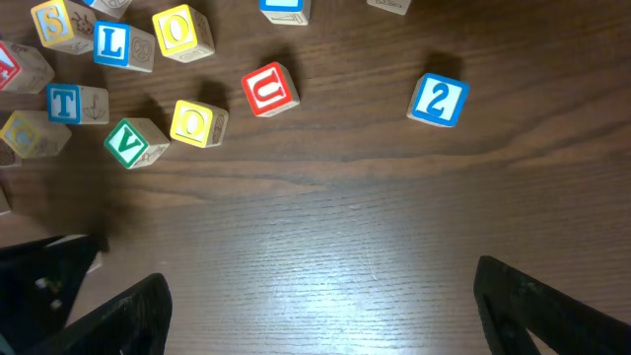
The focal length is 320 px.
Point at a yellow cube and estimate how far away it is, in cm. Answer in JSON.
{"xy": [182, 29], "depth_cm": 22.8}
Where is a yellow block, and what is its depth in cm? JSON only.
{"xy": [55, 31], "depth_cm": 24.3}
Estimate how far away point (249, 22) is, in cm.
25.0
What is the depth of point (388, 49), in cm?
23.8
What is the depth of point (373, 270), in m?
0.267
